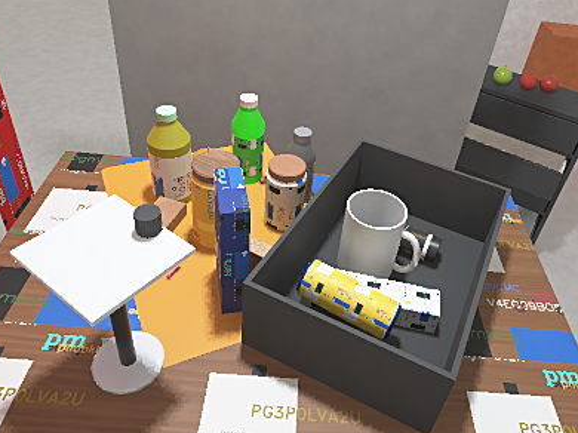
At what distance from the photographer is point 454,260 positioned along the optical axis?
0.83 m

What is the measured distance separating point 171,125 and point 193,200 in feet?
0.43

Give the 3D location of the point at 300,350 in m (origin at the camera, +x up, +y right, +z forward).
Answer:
(-0.164, 0.015, 0.643)

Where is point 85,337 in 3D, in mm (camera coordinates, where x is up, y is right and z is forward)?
(-155, -263, 692)

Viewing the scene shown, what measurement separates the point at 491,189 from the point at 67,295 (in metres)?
0.63

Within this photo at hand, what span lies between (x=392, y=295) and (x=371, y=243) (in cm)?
7.8

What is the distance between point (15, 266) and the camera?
774 mm

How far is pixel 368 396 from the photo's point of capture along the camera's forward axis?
0.63m

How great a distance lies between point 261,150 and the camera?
91.9 cm

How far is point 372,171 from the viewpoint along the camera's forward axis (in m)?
0.90

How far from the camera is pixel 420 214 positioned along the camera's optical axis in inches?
35.43

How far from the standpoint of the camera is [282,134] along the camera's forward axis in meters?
1.34

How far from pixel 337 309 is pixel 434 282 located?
20.9cm

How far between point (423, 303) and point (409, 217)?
0.23m

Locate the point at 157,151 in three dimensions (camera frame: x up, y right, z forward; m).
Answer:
(0.103, -0.205, 0.816)

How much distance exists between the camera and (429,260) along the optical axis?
2.653 ft

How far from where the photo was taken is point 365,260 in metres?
0.75
